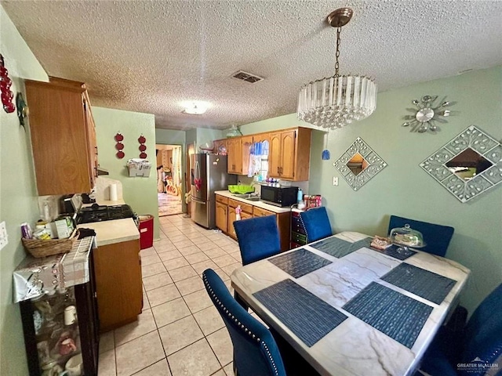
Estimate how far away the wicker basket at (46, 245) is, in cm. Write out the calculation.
Edges: (22, 244), (78, 235)
Real size ≈ 35.3 cm
Apparent size = √((78 − 22)² + (244 − 235)²) = 57 px
Focal length ≈ 200 px
Distance = focal length × real size ÷ apparent size = 200 × 35.3 ÷ 57 = 123.9 cm
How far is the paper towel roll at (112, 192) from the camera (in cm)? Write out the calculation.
Edges: (112, 183), (113, 201)
Real size ≈ 28.4 cm
Apparent size = √((113 − 112)² + (201 − 183)²) = 18 px
Distance = focal length × real size ÷ apparent size = 200 × 28.4 ÷ 18 = 315.6 cm
